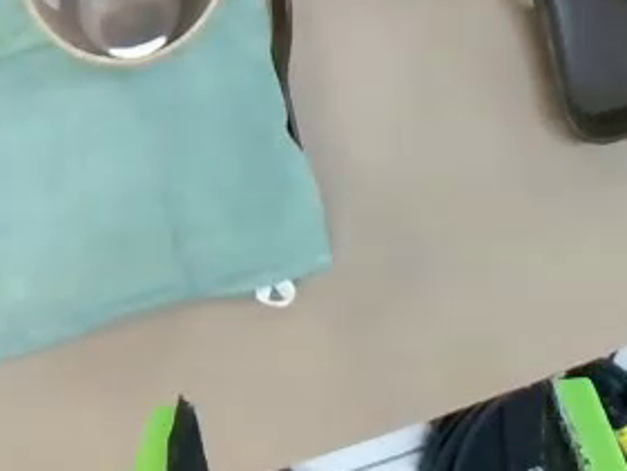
### Tell me the distance from the viewpoint to point (304, 25).
About 49.3 centimetres.

### How far back from the lens is point (132, 300)?
About 49.1 centimetres.

### Is point (621, 364) located more distant from the camera compared to point (85, 204)? True or false?
True.

### Say the depth of point (567, 65).
About 52.3 centimetres.

### I want to know how far point (121, 148) is from the camera.
About 47.7 centimetres.

### depth of point (500, 262)
About 53.9 centimetres.

